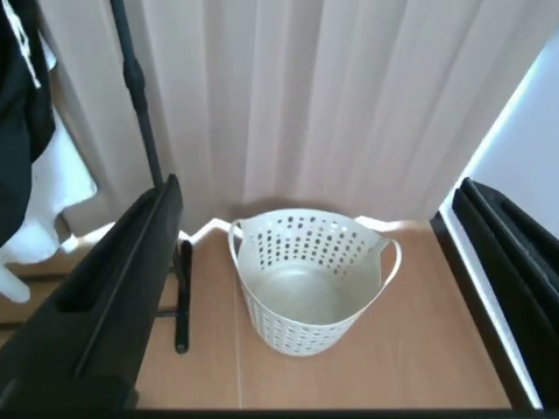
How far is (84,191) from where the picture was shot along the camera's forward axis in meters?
1.08

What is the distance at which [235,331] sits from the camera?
1214 mm

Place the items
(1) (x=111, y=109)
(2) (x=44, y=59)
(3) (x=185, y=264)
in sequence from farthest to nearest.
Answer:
(3) (x=185, y=264), (1) (x=111, y=109), (2) (x=44, y=59)

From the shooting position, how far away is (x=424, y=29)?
3.092 ft

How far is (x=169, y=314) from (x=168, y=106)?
0.65 metres

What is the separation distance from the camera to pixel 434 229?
157.0 cm

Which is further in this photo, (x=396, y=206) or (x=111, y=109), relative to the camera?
(x=396, y=206)

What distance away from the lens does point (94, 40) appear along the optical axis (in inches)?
33.34

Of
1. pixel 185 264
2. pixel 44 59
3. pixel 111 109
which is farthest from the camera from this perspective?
pixel 185 264

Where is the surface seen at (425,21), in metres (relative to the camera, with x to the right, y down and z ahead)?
(0.370, -0.475, 0.926)

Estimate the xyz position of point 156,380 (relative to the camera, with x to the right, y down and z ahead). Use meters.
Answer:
(-0.355, 0.494, 1.093)

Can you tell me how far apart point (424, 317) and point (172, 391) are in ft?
2.81

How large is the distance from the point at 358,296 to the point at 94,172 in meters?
0.90

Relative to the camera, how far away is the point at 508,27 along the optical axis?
0.97m

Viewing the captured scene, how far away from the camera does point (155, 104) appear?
38.72 inches

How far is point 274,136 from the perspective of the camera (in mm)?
1157

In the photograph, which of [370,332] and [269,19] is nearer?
[269,19]

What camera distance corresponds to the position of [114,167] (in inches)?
45.48

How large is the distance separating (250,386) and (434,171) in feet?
3.27

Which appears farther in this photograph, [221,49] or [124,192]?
[124,192]

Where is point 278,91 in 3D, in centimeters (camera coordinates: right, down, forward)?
(0.0, -32.4, 102.6)

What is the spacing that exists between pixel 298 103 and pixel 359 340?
0.78 m

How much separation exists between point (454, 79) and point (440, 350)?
34.06 inches
